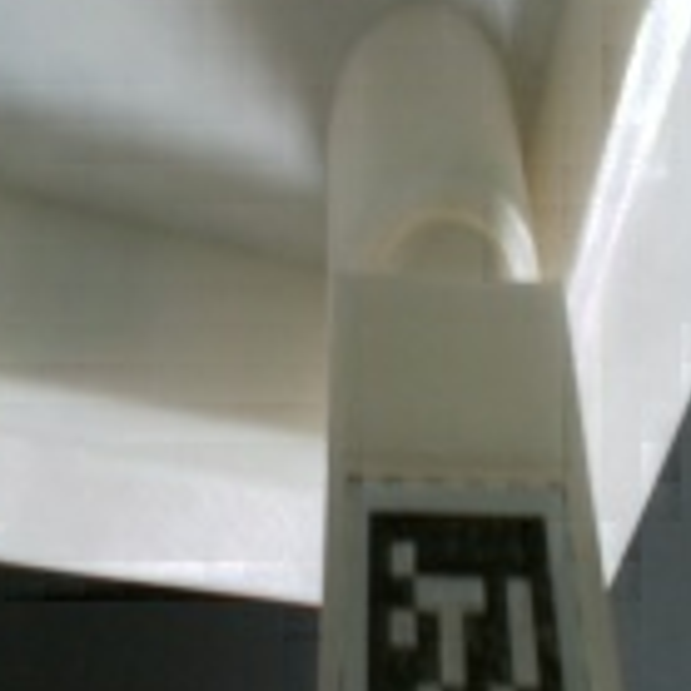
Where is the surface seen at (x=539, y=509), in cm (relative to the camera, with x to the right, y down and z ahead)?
(2.2, 1.0, 8.6)

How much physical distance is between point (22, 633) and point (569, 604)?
0.523ft

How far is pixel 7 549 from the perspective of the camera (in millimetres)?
141

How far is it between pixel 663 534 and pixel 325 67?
112mm

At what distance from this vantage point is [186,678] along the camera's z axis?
0.687 ft

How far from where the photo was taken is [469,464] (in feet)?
0.290

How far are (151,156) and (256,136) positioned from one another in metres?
0.018

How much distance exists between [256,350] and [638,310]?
6.4 centimetres

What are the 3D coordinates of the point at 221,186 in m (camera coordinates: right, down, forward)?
(-0.022, -0.016, 0.140)

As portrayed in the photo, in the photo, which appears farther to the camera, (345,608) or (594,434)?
(594,434)

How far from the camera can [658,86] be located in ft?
0.342

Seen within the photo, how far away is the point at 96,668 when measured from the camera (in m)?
0.207

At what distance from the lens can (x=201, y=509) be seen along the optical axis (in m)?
0.138

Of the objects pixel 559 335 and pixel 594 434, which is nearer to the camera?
pixel 559 335

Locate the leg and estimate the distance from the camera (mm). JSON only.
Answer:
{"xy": [469, 544], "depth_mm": 84}

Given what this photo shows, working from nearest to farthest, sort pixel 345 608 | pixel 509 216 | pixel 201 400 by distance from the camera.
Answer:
1. pixel 345 608
2. pixel 509 216
3. pixel 201 400

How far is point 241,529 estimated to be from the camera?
14.1 centimetres

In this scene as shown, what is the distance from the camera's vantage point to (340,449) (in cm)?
9.0
